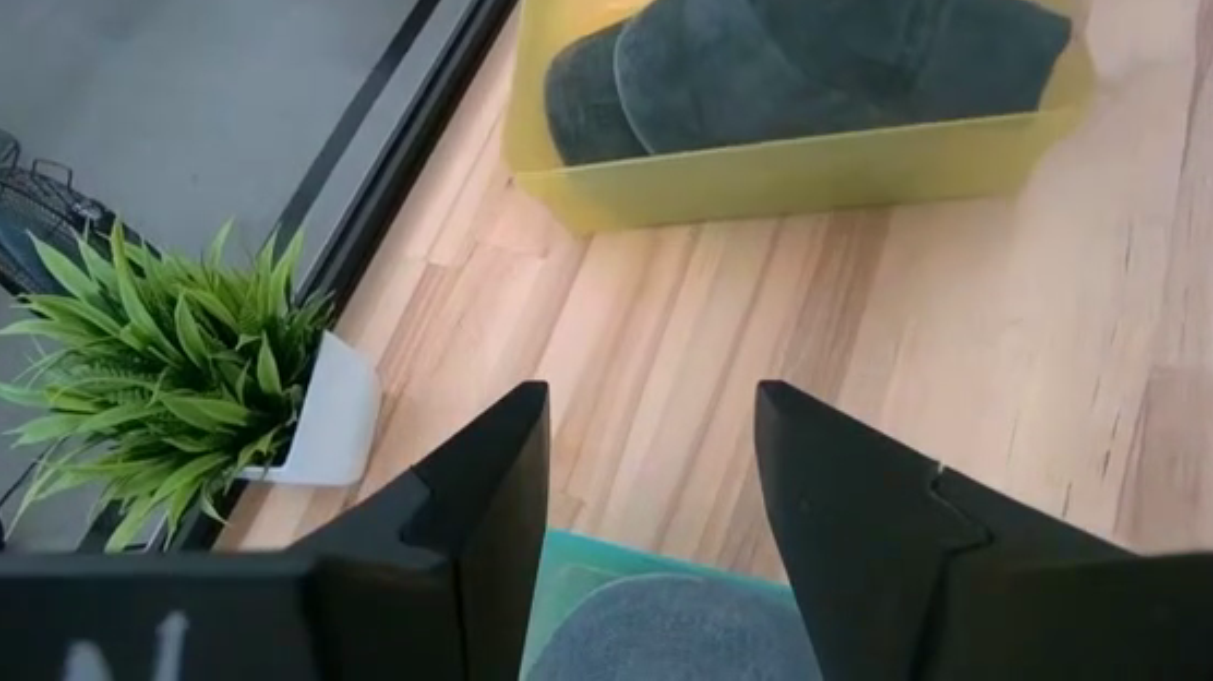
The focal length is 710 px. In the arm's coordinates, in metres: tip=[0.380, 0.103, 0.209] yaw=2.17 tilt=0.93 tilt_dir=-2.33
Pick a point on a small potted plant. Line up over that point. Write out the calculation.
Small potted plant: at (151, 376)
Going straight down, the gripper lands at: (750, 588)
Gap right in the picture ≈ -0.205 m
Gap up in the picture ≈ 0.071 m
Picture right, in the arm's axes = (cos(yaw), sin(yaw)) = (cos(2.17), sin(2.17)) = (-0.564, 0.826)
Picture up, in the arm's axes = (-sin(yaw), cos(yaw)) = (-0.826, -0.564)
Move = gap right · picture right + gap up · picture up = -0.205 · (-0.564, 0.826) + 0.071 · (-0.826, -0.564) = (0.057, -0.209) m
Target = tip + move = (0.380, 0.103) + (0.057, -0.209) = (0.437, -0.106) m
Length of the move = √(0.057² + (-0.209)²) = 0.217 m
Lined up already (within 0.02 m)? 0.217 ≥ 0.02, so no
